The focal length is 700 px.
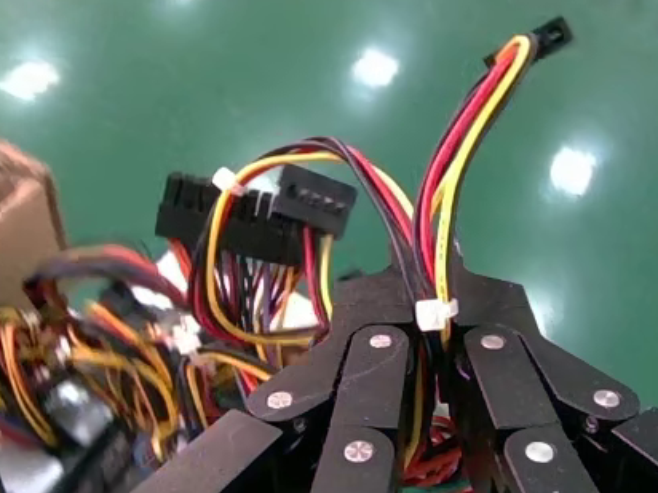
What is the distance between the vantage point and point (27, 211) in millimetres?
574

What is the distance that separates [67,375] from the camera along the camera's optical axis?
504 millimetres

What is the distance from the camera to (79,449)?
1.584 feet

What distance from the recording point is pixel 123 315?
0.533 m

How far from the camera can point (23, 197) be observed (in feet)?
1.859

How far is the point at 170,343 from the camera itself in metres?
0.485

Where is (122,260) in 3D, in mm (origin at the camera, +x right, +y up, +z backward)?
(-158, -11, -547)

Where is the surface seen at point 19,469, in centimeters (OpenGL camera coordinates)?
(-20.1, -14.6, -46.7)

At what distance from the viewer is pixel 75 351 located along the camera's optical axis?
460 mm

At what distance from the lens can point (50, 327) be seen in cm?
51.8

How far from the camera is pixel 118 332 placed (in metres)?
0.463
